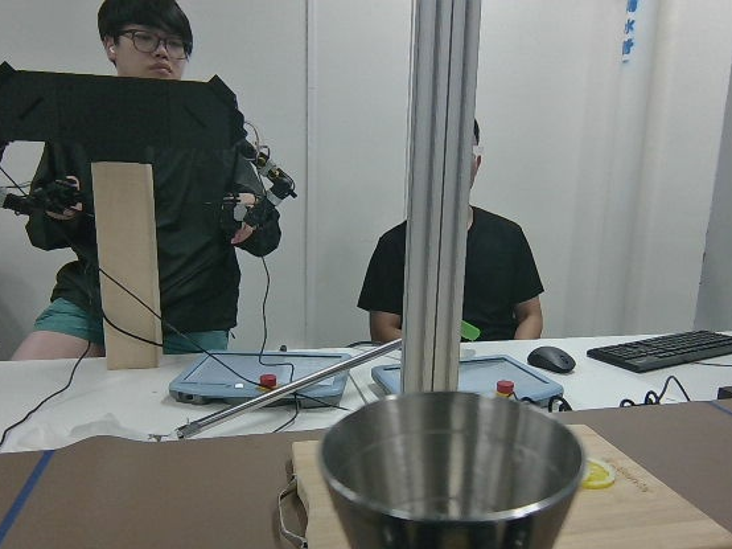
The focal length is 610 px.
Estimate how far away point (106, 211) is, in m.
1.144
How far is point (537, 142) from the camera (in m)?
2.762
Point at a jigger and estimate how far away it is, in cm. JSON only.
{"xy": [452, 486], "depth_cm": 13.5}
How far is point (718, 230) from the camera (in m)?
2.303
